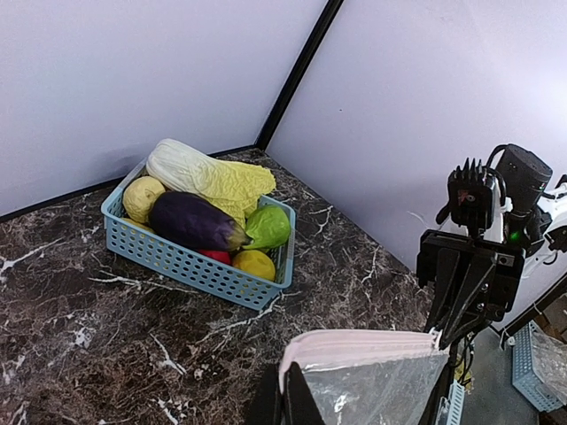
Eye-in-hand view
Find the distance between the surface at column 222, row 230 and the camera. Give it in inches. 14.9 inches
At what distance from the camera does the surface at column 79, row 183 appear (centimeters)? 49.6 centimeters
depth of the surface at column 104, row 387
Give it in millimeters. 280 millimeters
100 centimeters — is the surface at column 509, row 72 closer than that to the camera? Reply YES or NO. YES
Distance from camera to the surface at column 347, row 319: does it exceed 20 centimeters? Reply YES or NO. YES
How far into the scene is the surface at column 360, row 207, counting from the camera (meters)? 0.887 meters
